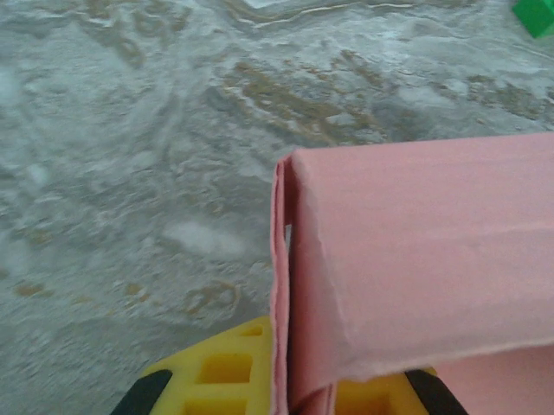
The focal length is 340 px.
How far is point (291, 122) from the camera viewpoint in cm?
17.5

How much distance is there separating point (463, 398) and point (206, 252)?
12.1cm

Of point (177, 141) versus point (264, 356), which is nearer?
point (264, 356)

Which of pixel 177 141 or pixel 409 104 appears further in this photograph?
pixel 409 104

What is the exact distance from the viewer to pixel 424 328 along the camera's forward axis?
0.193 ft

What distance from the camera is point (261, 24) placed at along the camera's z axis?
0.632 ft

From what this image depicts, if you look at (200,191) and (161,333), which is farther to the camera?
(200,191)

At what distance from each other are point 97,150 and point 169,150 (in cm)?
2.9

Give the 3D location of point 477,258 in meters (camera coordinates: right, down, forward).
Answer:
(0.040, 0.010, 0.069)

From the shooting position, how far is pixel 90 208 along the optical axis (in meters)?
0.135

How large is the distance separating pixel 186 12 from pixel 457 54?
178mm

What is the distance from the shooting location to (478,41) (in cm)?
24.2

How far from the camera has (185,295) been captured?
0.437 ft

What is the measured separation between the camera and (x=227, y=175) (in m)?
0.155

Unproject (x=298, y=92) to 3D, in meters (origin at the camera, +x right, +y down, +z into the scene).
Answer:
(0.009, -0.062, 0.182)

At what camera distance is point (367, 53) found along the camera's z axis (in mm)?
207

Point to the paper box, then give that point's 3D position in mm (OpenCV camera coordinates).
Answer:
[415,260], at (27, 11, 68)

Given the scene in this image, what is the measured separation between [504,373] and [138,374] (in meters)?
0.147
